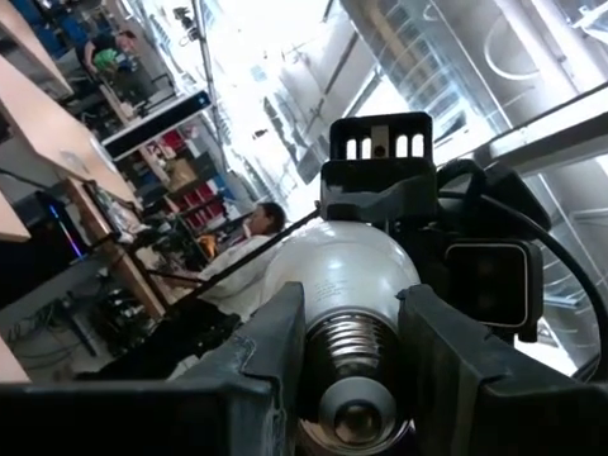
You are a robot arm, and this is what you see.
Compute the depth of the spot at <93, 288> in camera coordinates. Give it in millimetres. That's 2092 millimetres.
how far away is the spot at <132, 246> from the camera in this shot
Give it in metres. I'd estimate 2.126 metres.
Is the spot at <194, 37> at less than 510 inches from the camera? yes
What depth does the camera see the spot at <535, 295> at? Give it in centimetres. Close to 20.8 centimetres.
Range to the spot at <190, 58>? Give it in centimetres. That's 524.6 centimetres.
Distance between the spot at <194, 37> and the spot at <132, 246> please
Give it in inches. Approximately 156.9 inches.
